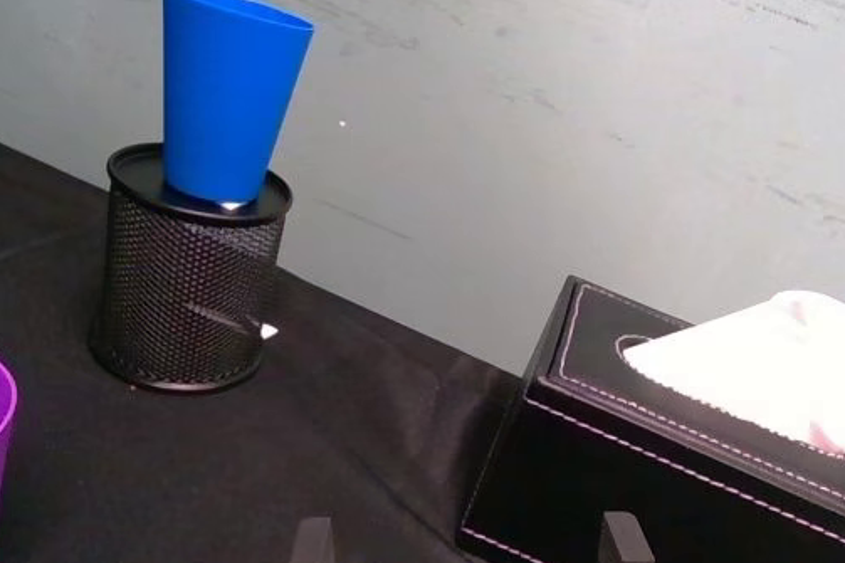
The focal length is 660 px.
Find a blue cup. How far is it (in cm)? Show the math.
Location: (236, 51)
Endpoints: (166, 81), (283, 117)
Span in pixels = √((283 − 166)² + (117 − 81)²) = 122 px
Real span ≈ 4.9 cm
Distance = focal length × real span / span in pixels = 660 × 4.9 / 122 = 26.5 cm
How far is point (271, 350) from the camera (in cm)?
37.9
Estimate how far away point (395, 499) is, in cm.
30.6
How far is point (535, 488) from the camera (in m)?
0.273
